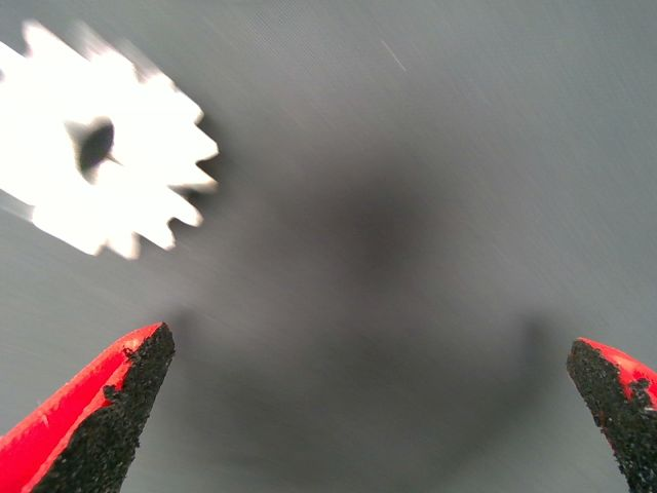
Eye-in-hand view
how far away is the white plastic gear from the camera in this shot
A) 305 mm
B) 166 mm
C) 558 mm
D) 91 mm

D)

